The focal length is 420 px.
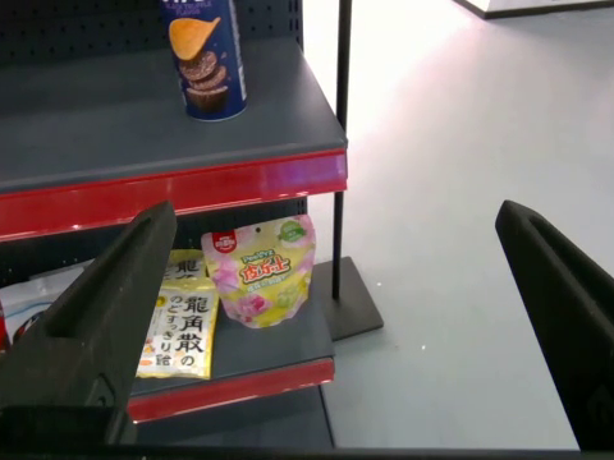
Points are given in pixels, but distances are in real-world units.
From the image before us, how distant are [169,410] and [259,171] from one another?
51.6 centimetres

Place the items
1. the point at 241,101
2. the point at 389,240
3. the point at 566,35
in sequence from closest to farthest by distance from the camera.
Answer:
the point at 241,101 → the point at 389,240 → the point at 566,35

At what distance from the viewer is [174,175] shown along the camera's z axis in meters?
0.380

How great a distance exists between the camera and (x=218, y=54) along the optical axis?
15.61 inches

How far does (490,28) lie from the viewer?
2.964 metres

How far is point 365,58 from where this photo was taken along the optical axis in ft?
8.708

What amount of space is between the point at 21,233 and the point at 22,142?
10.7 centimetres

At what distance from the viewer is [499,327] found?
1399mm

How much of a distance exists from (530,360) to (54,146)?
4.630 ft

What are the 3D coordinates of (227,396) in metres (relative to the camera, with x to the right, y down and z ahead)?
(-0.138, 0.290, 0.724)

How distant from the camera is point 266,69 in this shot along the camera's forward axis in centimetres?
53.0

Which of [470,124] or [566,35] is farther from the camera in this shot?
[566,35]

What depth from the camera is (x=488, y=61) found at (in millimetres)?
2635

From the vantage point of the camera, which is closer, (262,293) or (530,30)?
(262,293)

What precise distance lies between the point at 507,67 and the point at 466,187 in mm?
1209

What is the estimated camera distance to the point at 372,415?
1207 millimetres

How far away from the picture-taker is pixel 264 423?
1.021m

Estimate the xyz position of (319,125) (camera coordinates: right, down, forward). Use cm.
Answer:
(1.3, -10.7, 43.2)

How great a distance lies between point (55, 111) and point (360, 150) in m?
1.687

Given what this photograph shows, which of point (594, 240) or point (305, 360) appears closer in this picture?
point (305, 360)

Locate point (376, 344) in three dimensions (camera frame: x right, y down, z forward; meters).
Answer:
(0.226, 0.371, 1.357)

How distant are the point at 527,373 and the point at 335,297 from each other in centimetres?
63.4

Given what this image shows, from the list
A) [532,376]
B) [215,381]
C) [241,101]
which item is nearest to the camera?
[241,101]
